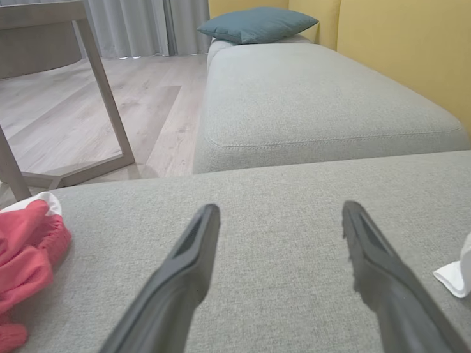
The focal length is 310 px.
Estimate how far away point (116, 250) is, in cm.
27.4
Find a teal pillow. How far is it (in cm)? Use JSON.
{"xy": [260, 25], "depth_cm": 152.9}
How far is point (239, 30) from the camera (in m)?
1.511
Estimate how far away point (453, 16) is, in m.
0.716
